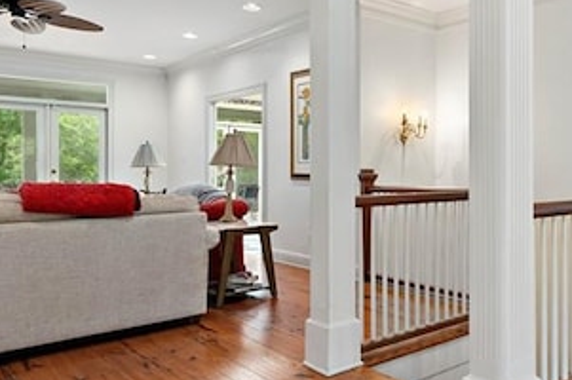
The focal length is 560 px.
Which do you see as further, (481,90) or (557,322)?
(557,322)

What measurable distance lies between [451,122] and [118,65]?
5114 mm

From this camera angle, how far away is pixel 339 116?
271 cm

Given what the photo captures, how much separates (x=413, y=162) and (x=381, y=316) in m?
2.06

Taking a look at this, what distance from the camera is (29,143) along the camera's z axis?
26.0ft

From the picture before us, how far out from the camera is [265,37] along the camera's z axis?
621cm

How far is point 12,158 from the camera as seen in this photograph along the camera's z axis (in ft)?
25.7

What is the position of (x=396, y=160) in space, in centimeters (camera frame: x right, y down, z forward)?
(104, -27, 508)

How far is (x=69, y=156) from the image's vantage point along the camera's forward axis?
8.13 metres

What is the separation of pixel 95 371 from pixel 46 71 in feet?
18.9

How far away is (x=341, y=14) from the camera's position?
8.76 ft

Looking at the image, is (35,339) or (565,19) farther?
(565,19)

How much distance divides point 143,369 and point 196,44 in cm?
480

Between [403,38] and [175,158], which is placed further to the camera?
[175,158]

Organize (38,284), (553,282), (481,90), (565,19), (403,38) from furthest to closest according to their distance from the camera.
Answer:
(403,38), (565,19), (38,284), (553,282), (481,90)

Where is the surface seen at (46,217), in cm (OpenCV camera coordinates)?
(-129, 14, 345)

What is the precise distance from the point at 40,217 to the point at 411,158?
309 cm

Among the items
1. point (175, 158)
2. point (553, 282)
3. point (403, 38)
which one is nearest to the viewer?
point (553, 282)

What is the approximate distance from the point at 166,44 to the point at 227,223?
11.4 ft

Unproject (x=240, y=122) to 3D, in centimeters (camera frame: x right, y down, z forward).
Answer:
(-55, -91, 761)

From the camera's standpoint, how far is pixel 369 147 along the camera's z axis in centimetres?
493

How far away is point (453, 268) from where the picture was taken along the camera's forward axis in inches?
136

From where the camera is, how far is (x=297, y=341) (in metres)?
3.38
